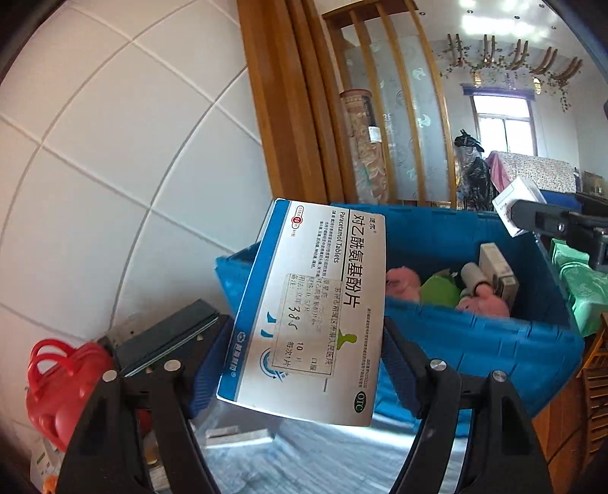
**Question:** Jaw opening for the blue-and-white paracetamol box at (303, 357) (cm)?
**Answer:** approximately 6.9 cm

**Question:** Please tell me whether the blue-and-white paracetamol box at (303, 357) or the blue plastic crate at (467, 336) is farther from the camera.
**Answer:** the blue plastic crate

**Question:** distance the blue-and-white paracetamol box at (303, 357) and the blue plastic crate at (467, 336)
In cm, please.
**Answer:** approximately 16.5 cm

